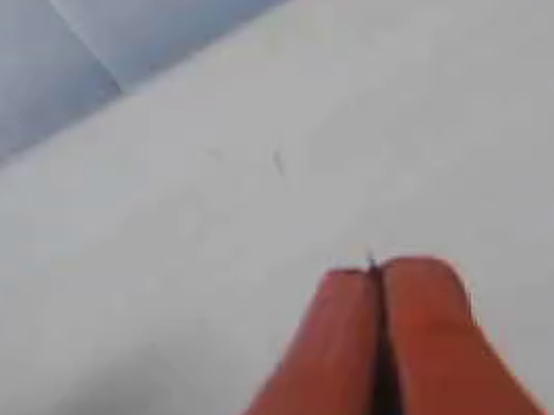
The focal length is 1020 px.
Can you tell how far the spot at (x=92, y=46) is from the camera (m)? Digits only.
0.709
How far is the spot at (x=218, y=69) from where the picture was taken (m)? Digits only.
0.656
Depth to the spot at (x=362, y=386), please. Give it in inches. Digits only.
3.6
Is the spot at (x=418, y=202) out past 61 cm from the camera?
No.
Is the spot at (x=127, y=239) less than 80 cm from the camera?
Yes.
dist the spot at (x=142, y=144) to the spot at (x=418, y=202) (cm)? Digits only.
24.0
